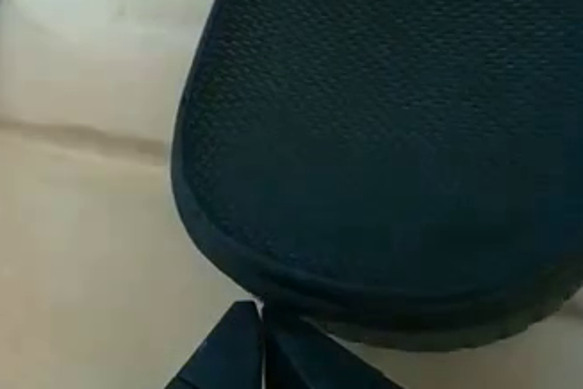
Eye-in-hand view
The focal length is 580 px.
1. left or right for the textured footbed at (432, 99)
right
